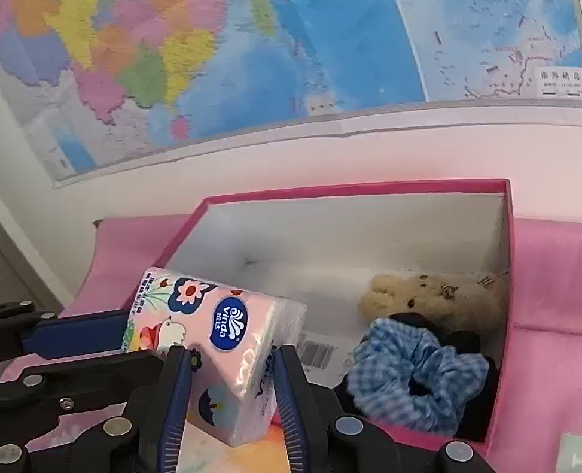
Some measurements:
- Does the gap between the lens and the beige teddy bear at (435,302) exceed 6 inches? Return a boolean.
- True
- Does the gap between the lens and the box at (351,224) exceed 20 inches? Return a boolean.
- False
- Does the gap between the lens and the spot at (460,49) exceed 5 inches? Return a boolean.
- True
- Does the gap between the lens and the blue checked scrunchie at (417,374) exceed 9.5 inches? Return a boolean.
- False
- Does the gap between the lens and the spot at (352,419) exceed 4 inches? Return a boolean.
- False
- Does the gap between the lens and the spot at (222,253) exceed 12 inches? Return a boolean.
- True
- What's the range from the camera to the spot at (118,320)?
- 6.0 inches.
